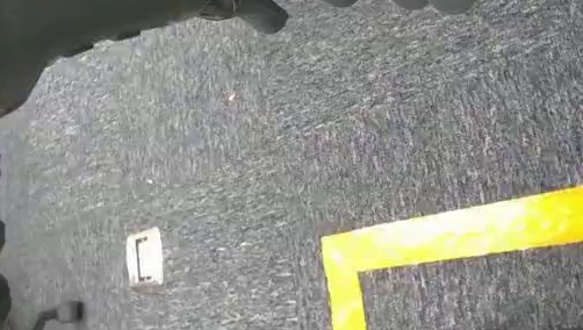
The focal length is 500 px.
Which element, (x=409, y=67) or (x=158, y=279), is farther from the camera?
(x=158, y=279)

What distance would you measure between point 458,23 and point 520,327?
344 millimetres

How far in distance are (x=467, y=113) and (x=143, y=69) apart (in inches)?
26.56

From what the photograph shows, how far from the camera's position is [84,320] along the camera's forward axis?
1.12 meters

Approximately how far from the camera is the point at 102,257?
1.08 m

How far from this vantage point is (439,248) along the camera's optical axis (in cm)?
57.2

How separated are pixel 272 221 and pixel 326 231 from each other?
4.11 inches

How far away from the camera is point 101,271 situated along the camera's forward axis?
1078 mm

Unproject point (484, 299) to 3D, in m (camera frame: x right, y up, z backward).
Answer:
(0.214, -0.149, -0.533)

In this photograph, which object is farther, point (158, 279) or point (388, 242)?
point (158, 279)

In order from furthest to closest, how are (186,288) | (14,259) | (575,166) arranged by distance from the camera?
(14,259) → (186,288) → (575,166)

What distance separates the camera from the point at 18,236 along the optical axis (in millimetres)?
1352

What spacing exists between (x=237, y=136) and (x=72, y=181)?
1.779 ft

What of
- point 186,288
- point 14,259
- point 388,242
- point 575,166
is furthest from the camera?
point 14,259

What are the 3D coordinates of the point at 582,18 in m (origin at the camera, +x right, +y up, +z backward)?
(0.295, 0.149, -0.467)

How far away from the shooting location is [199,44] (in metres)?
0.89

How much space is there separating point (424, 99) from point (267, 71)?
0.909 ft

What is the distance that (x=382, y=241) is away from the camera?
62.5 cm

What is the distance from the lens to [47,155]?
1.26m

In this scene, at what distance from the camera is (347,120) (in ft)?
2.18

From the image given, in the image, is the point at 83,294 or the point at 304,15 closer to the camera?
the point at 304,15

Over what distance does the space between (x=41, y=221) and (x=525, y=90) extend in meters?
1.16

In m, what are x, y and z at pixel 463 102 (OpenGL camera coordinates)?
(0.199, 0.072, -0.552)
